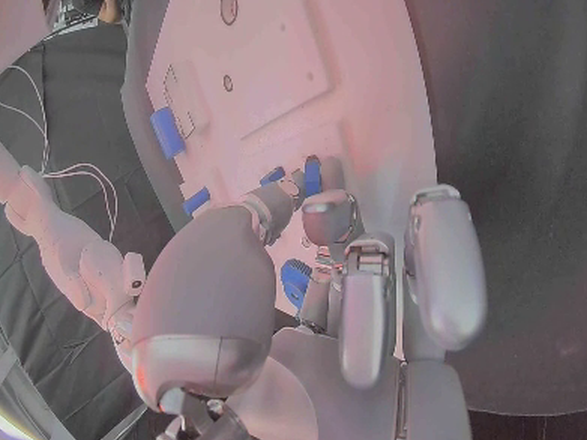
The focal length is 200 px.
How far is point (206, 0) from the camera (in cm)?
13.8
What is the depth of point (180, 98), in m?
0.200
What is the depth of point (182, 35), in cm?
17.9
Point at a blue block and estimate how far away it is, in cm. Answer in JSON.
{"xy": [168, 137], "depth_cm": 26.1}
